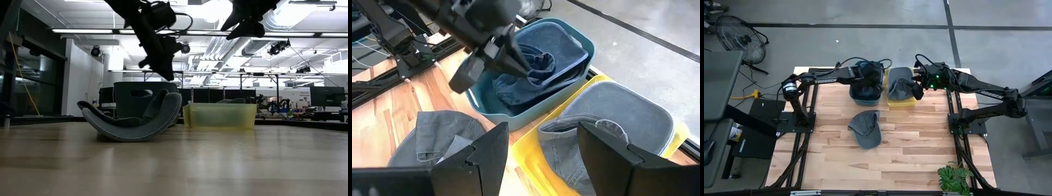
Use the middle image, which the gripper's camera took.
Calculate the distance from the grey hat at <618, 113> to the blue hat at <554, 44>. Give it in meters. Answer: 0.207m.
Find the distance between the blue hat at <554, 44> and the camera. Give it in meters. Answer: 0.415m.
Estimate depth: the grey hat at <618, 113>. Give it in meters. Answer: 0.326m.
